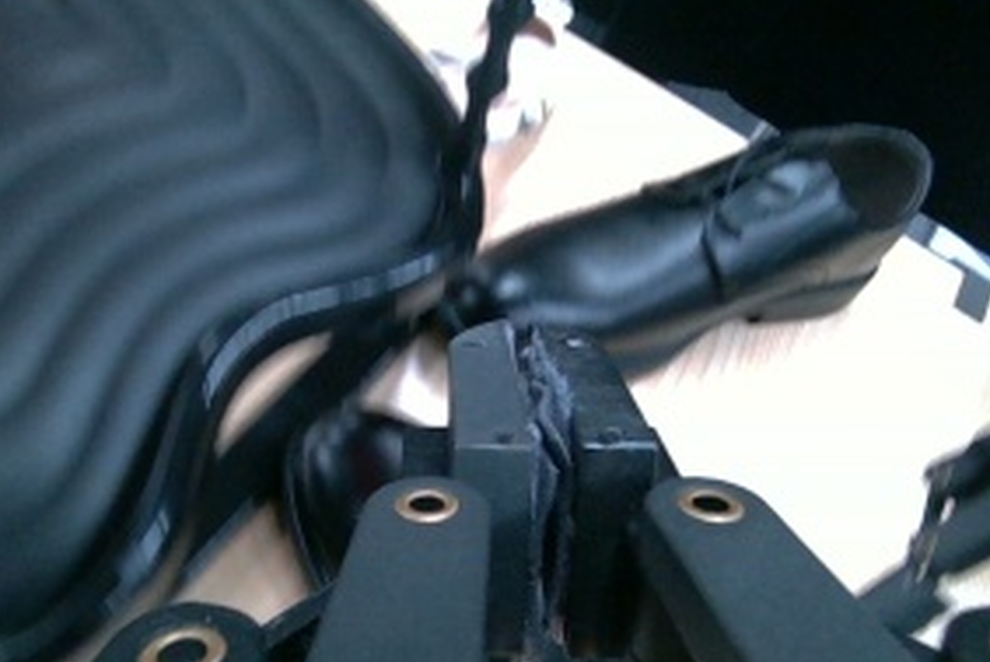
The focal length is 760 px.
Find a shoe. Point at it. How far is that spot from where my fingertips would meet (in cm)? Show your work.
Where the fingertips would meet: at (512, 388), depth ~ 11.2 cm
Shoe: at (750, 243), depth ~ 36.4 cm
Ahead = object depth - fingertip depth = 36.4 - 11.2 = 25.2 cm
Right of the fingertips ~ 13.7 cm
Down from the fingertips ~ -6.5 cm
Distance = sqrt(ahead**2 + right**2 + down**2) = sqrt(25.2**2 + 13.7**2 + (-6.5)**2) = 29.4 cm
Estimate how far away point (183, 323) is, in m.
0.248
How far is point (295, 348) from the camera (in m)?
0.255
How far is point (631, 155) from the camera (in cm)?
50.7
